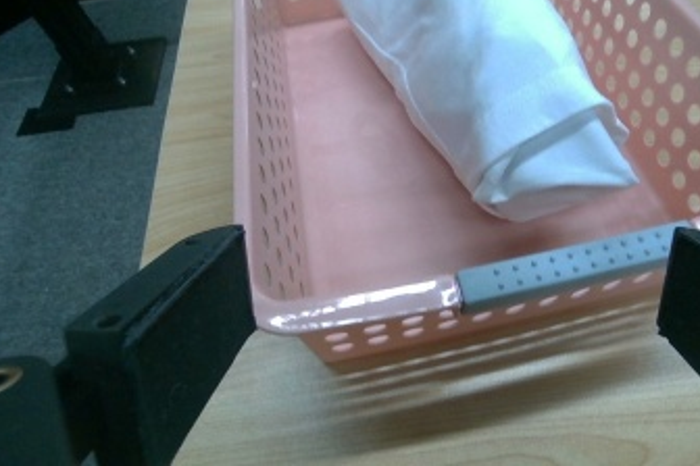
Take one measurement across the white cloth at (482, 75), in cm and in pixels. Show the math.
Real size ≈ 8.9 cm
Edges: (412, 121), (563, 24)
Apparent size = √((563 − 412)² + (121 − 24)²) = 179 px
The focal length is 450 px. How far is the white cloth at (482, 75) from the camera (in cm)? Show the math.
Depth = focal length × real size / apparent size = 450 × 8.9 / 179 = 22.4 cm
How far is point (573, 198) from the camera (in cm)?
19.8
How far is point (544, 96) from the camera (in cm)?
18.6
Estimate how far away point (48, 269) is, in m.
0.955
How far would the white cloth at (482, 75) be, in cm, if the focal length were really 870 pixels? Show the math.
Depth = focal length × real size / apparent size = 870 × 8.9 / 179 = 43.3 cm
